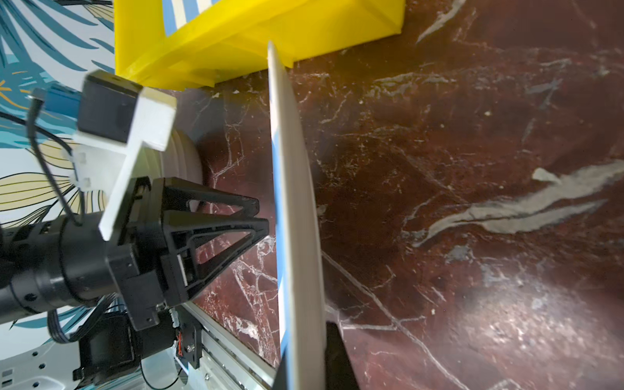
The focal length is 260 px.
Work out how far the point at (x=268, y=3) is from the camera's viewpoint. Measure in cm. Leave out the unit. 11.4
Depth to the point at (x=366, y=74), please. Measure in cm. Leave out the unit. 19.0
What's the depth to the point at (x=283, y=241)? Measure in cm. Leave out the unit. 7.9
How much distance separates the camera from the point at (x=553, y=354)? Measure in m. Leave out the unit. 0.130
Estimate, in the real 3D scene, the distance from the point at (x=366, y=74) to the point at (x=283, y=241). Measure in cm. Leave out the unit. 15.5
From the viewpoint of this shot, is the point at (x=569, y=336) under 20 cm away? Yes.
